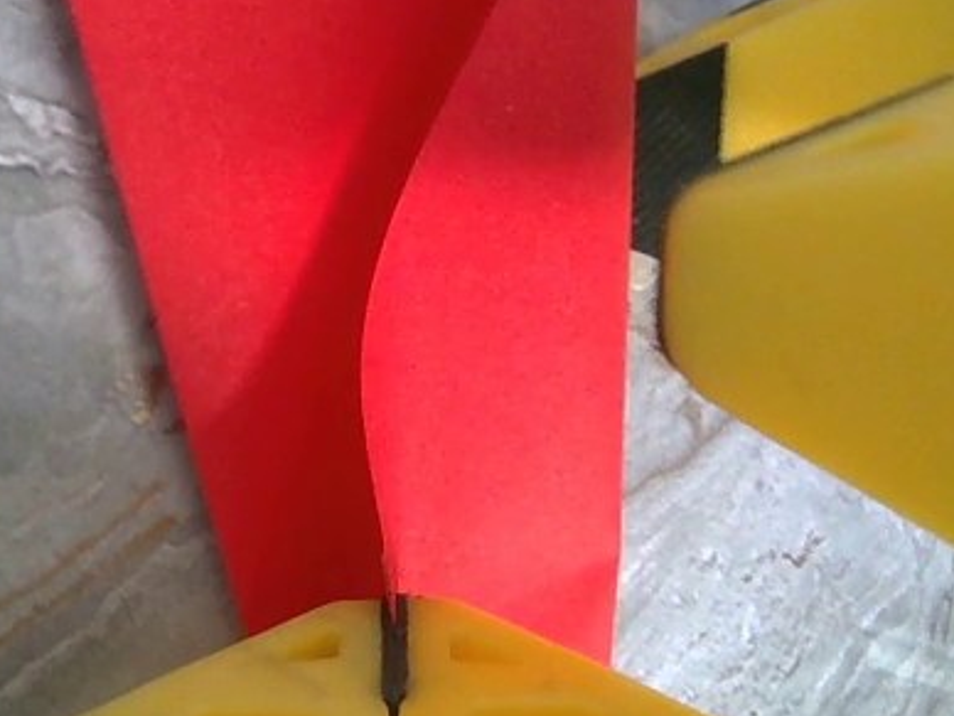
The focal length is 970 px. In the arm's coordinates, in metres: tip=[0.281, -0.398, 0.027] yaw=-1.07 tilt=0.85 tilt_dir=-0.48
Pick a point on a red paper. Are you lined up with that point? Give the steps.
Red paper: pixel (352, 11)
Where the gripper would land if it went straight down: (314, 625)
Gap right in the image ≈ -0.001 m
Gap up in the image ≈ 0.062 m
Image right, in the arm's axes = (cos(yaw), sin(yaw)) = (cos(-1.07), sin(-1.07)) = (0.480, -0.877)
Image up, in the arm's axes = (-sin(yaw), cos(yaw)) = (0.877, 0.480)
Move = gap right × image right + gap up × image up = -0.001 × (0.480, -0.877) + 0.062 × (0.877, 0.480) = (0.054, 0.031) m
Goal = tip + move = (0.281, -0.398) + (0.054, 0.031) = (0.335, -0.367) m
Distance to move = √(0.054² + 0.031²) = 0.062 m
Lined up (within 0.02 m)? 0.062 ≥ 0.02, so no
